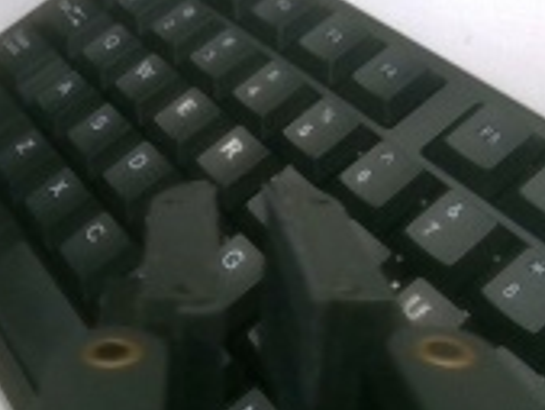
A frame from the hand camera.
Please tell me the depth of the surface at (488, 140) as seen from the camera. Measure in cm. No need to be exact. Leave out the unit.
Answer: 15
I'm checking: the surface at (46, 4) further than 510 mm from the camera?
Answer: No
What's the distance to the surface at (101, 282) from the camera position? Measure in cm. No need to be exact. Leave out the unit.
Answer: 15
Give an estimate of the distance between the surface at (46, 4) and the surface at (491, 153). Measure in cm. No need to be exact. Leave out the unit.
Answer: 14
